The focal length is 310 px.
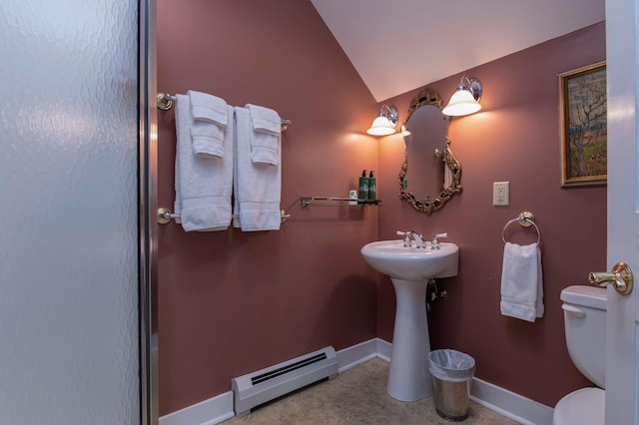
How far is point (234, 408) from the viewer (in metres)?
1.52

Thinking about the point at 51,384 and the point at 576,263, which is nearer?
the point at 51,384

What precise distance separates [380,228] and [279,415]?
129cm

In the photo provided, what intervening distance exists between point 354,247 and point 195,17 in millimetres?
1556

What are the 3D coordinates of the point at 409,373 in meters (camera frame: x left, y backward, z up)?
(-0.49, -1.65, -0.87)

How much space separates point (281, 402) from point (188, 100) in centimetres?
156

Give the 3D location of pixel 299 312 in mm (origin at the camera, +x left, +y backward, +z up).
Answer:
(121, -1801, -591)

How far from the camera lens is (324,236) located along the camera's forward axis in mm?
1923

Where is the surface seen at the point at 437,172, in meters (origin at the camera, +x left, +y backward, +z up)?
(-0.72, -1.85, 0.25)

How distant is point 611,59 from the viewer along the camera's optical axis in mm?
667

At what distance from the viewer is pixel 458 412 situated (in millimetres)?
1473

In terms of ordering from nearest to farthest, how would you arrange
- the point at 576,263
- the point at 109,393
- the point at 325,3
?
1. the point at 109,393
2. the point at 576,263
3. the point at 325,3

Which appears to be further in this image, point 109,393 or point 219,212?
point 219,212

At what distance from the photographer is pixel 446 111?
5.55 ft

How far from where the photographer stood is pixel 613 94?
2.18ft

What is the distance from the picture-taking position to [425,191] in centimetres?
190

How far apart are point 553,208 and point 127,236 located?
1.70 m

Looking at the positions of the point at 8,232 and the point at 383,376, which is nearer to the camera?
the point at 8,232

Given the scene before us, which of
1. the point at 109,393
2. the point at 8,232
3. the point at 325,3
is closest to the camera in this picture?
the point at 8,232

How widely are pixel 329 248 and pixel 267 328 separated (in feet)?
1.98

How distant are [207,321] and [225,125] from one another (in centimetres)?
92

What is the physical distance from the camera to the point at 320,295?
190 centimetres

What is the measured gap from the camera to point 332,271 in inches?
77.3
